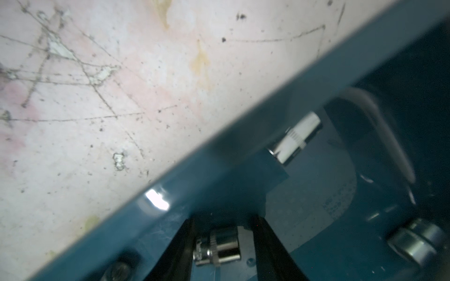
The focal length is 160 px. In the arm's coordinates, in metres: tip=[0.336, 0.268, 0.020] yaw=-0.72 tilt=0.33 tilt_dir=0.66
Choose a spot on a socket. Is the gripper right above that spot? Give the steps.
Socket: at (217, 248)
Where the gripper would land: (223, 227)
Gap right in the image ≈ -0.004 m
Gap up in the image ≈ -0.008 m
Image right, in the arm's axes = (cos(yaw), sin(yaw)) = (cos(-0.72), sin(-0.72)) = (0.752, -0.659)
Image up, in the arm's axes = (-sin(yaw), cos(yaw)) = (0.659, 0.752)
Move = gap right × image right + gap up × image up = -0.004 × (0.752, -0.659) + (-0.008) × (0.659, 0.752) = (-0.008, -0.003) m
Target = tip + move = (0.336, 0.268) + (-0.008, -0.003) = (0.328, 0.265) m
Length of the move = √((-0.008)² + (-0.003)²) = 0.009 m
Lined up (within 0.02 m)? 0.009 < 0.02, so yes
